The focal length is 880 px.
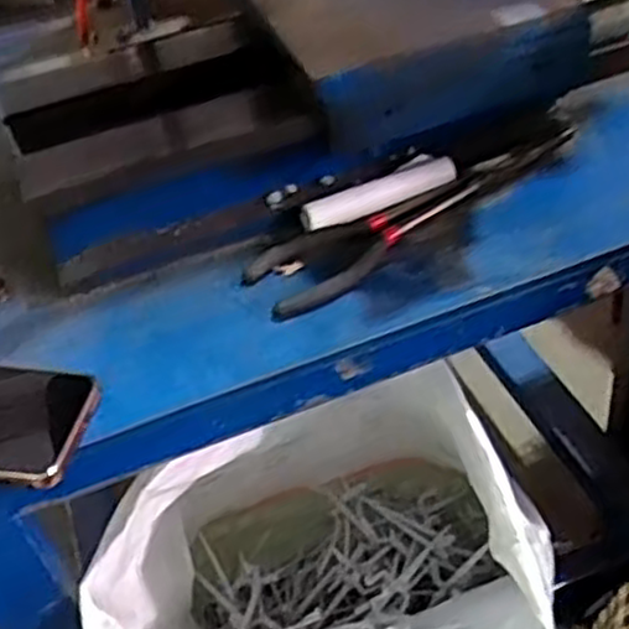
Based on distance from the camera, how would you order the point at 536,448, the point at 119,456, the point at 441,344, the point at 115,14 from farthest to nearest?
1. the point at 536,448
2. the point at 115,14
3. the point at 441,344
4. the point at 119,456

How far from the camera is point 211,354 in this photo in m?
0.551

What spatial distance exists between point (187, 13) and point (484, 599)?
63.5cm

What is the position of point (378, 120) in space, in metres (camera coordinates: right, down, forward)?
(0.043, -0.131, 0.595)

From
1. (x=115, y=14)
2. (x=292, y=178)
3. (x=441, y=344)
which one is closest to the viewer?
(x=441, y=344)

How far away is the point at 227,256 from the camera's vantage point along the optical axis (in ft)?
2.041

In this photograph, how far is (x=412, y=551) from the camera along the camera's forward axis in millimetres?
954

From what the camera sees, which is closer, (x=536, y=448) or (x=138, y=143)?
(x=138, y=143)

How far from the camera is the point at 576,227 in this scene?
1.944 ft

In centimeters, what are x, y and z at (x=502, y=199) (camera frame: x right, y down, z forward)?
(13.3, -8.1, 62.3)

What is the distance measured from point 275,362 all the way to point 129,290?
0.135 m

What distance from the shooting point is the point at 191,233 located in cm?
62.4

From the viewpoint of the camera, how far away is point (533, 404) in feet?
3.674

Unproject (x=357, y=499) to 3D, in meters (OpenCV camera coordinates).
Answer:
(0.049, 0.211, 1.008)

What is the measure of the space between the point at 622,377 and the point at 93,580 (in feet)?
2.031

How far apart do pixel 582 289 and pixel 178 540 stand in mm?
537

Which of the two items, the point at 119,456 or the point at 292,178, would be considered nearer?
the point at 119,456

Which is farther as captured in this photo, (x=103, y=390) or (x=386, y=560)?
(x=386, y=560)

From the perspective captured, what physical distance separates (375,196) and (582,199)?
145mm

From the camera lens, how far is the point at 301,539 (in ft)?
3.813

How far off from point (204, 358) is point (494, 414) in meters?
0.835

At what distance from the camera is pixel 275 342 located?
0.550 meters

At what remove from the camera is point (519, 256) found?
582 millimetres
